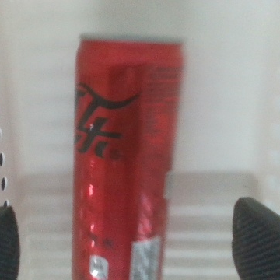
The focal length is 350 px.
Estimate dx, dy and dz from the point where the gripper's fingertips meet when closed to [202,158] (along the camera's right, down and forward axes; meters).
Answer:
(0.045, -0.019, 0.120)

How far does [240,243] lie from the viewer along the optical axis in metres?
0.12

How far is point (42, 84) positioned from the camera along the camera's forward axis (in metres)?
0.22

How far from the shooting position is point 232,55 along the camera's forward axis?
0.22 m

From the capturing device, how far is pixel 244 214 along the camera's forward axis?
0.369 ft

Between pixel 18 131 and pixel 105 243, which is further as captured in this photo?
pixel 18 131

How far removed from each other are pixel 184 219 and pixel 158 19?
0.14m

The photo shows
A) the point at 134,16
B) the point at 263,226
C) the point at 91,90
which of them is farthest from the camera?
the point at 134,16

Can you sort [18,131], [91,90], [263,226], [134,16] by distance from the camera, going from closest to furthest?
1. [263,226]
2. [91,90]
3. [134,16]
4. [18,131]

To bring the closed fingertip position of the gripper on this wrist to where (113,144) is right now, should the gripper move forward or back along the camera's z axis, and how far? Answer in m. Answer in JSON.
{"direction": "forward", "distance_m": 0.056}

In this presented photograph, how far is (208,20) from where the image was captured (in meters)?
0.21

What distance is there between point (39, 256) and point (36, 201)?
0.143 feet

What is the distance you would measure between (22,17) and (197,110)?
123mm

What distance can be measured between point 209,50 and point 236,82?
2.6 cm

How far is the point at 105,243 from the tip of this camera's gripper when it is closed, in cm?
7.4

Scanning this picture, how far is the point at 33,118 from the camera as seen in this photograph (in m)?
0.23

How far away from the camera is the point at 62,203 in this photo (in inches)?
9.74

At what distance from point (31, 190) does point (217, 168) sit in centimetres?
13.0

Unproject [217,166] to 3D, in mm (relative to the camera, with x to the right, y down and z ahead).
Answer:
(52, 18, 241)

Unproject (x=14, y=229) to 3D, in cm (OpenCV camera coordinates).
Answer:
(-4.1, 2.9, 11.3)

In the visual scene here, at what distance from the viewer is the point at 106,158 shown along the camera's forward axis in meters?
0.18

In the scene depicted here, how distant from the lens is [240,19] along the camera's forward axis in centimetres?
21.5

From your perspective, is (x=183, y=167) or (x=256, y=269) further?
(x=183, y=167)

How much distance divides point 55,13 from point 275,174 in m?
0.17

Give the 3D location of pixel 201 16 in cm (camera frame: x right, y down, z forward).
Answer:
(3.6, -7.4, 21.4)

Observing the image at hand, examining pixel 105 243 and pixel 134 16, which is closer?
pixel 105 243

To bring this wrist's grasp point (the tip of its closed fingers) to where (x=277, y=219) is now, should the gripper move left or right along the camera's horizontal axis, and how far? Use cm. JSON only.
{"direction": "right", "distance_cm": 4.2}
